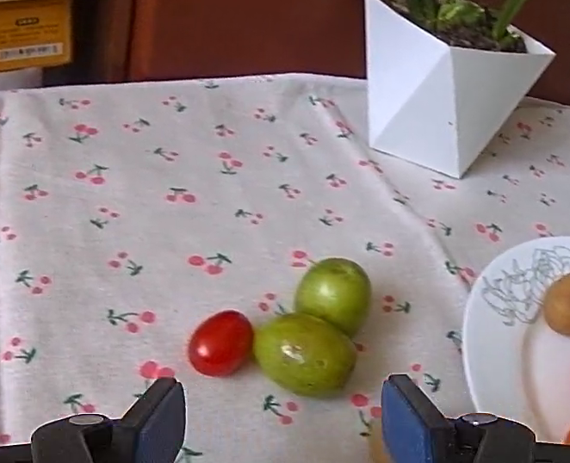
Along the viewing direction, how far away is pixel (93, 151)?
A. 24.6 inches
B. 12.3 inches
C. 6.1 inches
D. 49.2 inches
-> B
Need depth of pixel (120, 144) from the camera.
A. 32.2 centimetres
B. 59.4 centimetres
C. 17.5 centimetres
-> A
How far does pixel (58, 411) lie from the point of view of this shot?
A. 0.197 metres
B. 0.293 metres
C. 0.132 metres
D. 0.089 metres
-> A
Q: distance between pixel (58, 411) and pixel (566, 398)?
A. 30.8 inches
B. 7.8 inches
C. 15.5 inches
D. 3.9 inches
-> B
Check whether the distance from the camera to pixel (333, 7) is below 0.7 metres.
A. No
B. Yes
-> B
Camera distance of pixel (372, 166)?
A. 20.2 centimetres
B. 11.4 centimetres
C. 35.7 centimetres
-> C
